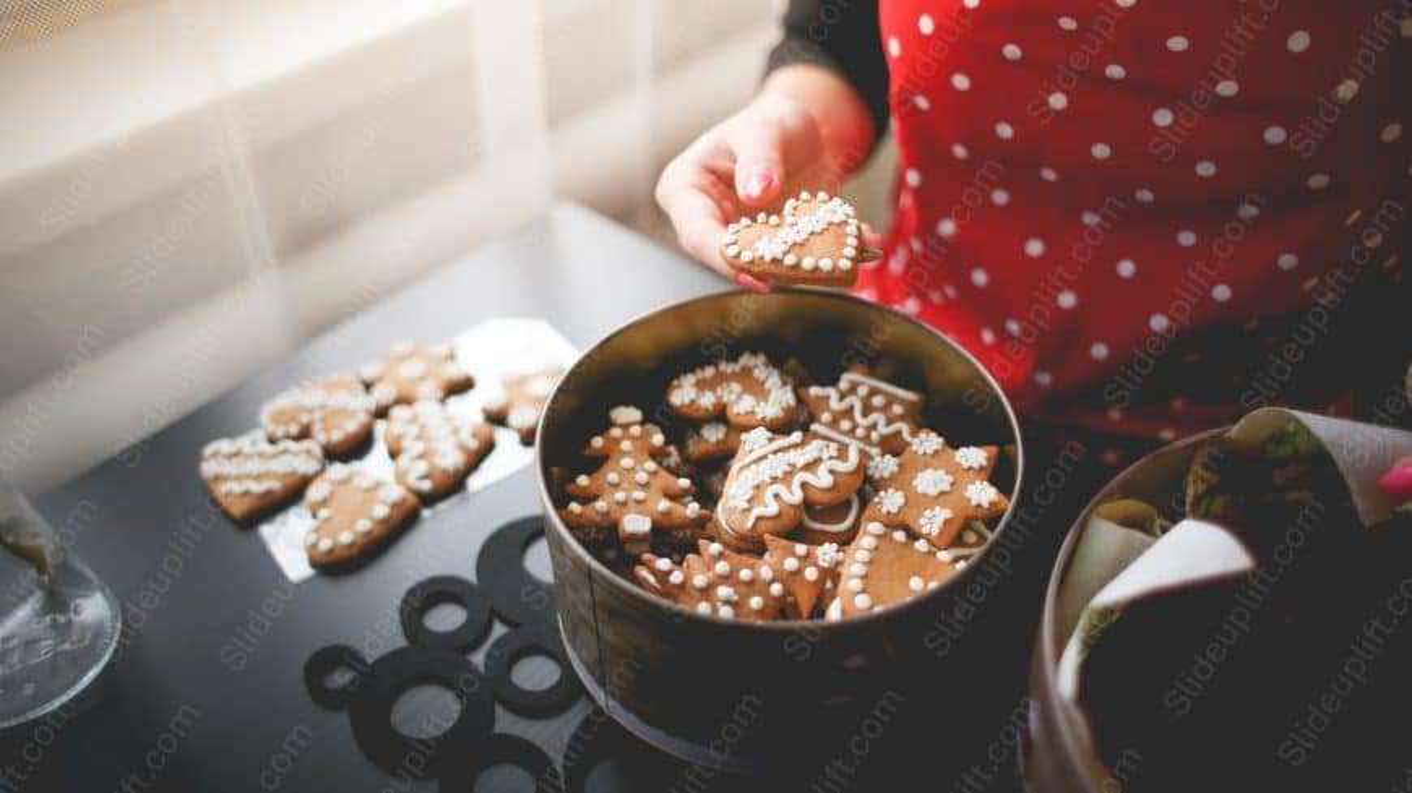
The tin filled with cookies at x=771, y=519 is approximately 21.5 cm in width.
At its longest, the heart-shaped cookie at x=799, y=244 measures roughly 7.0 cm.
The object referred to as the gingerbread cookie at x=784, y=484 is roughly 6.8 cm long.
